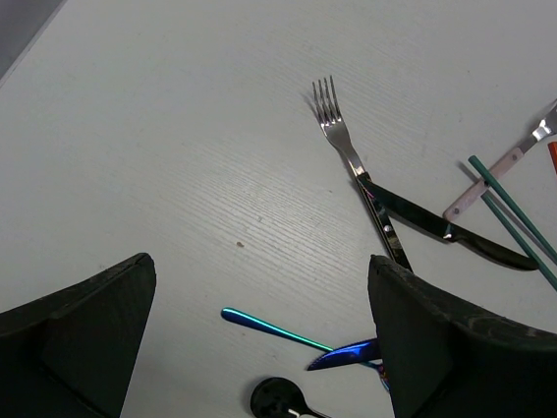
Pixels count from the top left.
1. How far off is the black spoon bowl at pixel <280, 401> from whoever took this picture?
32.0 cm, roughly.
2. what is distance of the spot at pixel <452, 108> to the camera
About 41.8 cm.
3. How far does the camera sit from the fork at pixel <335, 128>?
38.5 cm from the camera.
